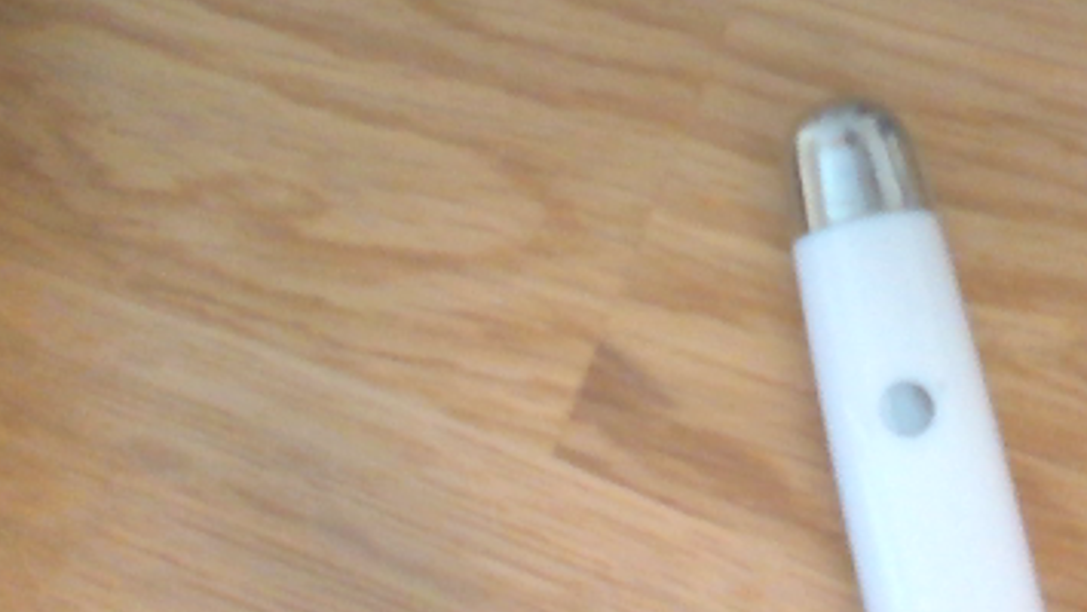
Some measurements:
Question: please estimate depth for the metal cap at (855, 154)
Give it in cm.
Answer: Approx. 18.9 centimetres

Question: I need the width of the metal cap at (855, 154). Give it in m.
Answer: Approx. 0.012 metres

